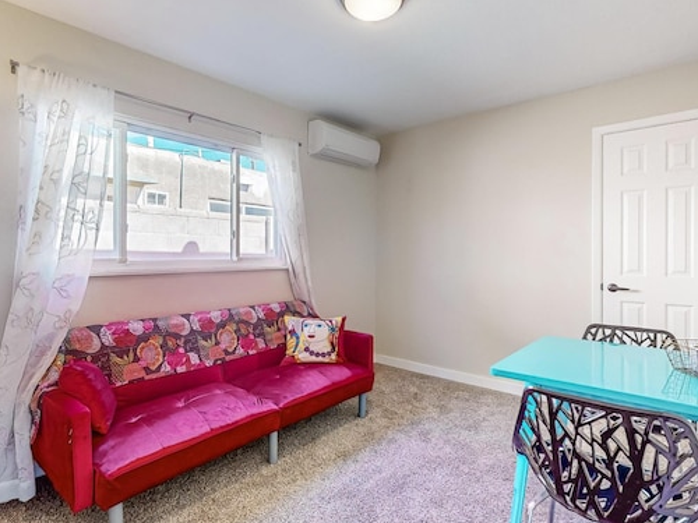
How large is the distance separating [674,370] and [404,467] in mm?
1448

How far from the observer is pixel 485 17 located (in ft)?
7.16

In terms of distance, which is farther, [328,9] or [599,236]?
[599,236]

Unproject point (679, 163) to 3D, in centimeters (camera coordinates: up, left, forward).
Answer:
(68, -231, 273)

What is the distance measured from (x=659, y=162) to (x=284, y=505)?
3.28 metres

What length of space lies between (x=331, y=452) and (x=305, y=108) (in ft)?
9.23

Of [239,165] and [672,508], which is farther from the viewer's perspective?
[239,165]

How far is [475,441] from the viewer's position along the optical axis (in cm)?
261

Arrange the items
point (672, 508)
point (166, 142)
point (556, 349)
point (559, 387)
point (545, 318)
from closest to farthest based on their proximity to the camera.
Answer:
1. point (672, 508)
2. point (559, 387)
3. point (556, 349)
4. point (166, 142)
5. point (545, 318)

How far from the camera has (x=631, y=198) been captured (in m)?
2.91

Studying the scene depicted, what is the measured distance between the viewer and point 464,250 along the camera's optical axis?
3.80m

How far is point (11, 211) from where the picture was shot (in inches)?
83.3

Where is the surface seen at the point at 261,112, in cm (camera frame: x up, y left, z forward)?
(125, 73, 330)

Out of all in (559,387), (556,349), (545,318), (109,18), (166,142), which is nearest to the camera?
(559,387)

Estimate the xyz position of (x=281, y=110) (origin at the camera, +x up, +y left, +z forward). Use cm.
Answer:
(132, 59, 345)

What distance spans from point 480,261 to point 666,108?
5.78 feet

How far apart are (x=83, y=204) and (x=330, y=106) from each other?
2159 millimetres

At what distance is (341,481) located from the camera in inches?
85.5

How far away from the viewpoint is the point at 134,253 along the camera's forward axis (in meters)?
2.65

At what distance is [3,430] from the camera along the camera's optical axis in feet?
6.46

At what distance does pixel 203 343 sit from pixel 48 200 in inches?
47.2

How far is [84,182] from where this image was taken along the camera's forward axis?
222 centimetres

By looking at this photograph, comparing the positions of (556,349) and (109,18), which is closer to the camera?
(556,349)
